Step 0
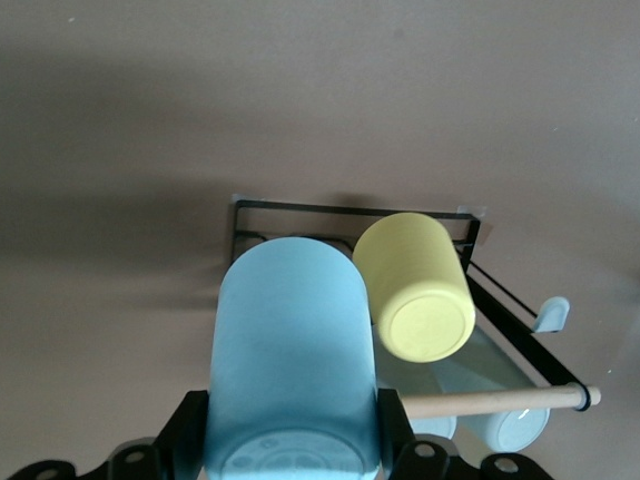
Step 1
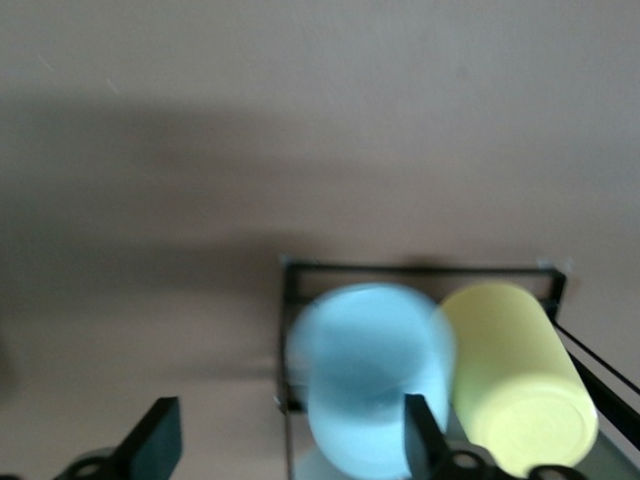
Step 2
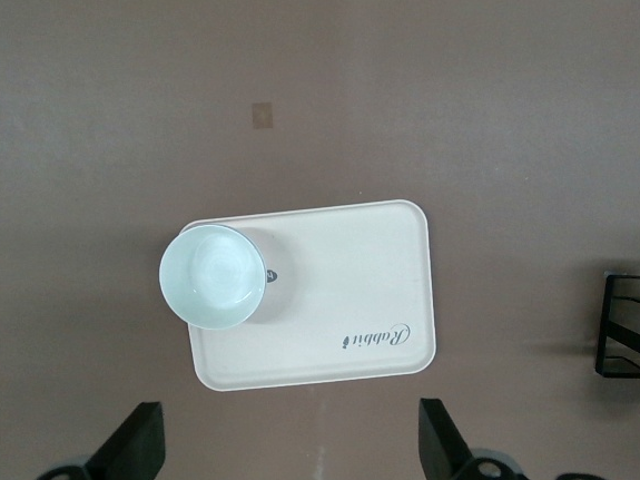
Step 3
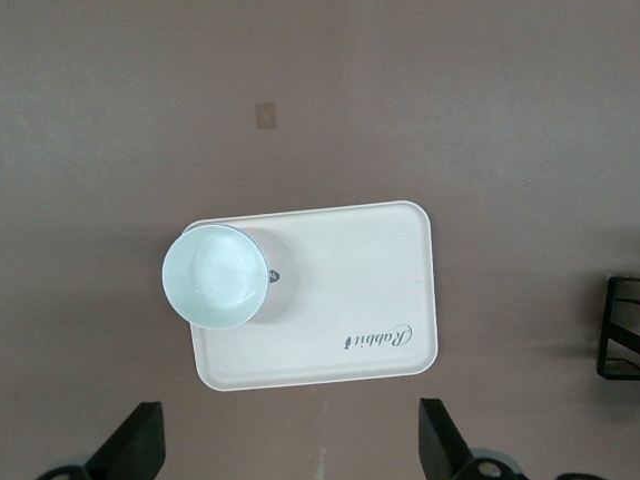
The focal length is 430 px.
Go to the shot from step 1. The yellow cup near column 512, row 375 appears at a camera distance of 20 centimetres.
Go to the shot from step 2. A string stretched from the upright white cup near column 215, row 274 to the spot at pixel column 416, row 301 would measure 25 centimetres.
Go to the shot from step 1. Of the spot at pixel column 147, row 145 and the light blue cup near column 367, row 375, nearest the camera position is the light blue cup near column 367, row 375.
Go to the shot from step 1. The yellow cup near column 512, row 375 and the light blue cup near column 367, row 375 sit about 7 centimetres from each other.
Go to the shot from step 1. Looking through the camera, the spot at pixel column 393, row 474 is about 20 centimetres away.
